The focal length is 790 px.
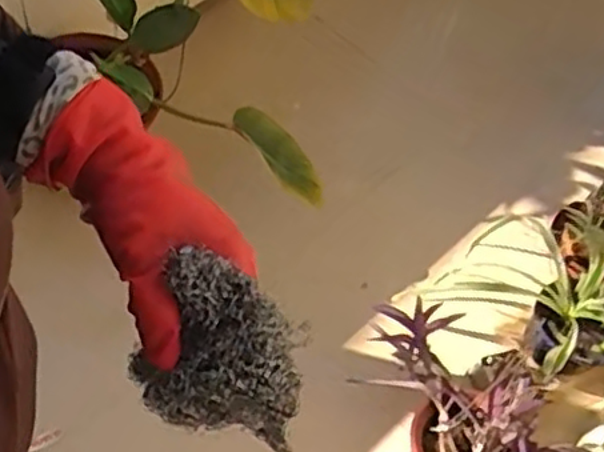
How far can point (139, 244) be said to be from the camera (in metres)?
0.378

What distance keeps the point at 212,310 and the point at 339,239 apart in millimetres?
1653

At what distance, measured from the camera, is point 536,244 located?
1.447 meters

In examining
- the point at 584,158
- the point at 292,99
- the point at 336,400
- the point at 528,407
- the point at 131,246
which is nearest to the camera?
the point at 131,246

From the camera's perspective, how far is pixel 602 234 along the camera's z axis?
1.417m

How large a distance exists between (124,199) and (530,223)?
1179 mm

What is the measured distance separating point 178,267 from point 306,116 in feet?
4.956

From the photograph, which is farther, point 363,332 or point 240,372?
point 363,332

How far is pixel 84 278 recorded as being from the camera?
125.5 cm

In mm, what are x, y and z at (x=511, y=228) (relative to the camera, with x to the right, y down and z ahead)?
(376, 6, 1495)

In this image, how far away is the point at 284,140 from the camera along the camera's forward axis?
53.24 inches

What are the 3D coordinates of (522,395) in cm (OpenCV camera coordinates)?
(29.9, 23.3, 112.1)

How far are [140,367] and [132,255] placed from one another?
0.257 feet

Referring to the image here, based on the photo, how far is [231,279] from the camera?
15.47 inches

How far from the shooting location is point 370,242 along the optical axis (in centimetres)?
203.1

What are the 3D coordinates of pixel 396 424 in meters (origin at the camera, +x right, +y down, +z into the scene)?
(0.151, 0.321, 1.294)

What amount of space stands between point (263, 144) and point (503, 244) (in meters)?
0.498

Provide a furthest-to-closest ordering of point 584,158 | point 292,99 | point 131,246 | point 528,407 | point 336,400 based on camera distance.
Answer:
point 292,99 > point 584,158 > point 336,400 > point 528,407 > point 131,246

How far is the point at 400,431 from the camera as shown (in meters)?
1.297

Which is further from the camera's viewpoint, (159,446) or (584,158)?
(584,158)

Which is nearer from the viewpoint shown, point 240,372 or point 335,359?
point 240,372

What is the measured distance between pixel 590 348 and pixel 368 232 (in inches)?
31.09

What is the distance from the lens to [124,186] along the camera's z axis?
1.267 feet
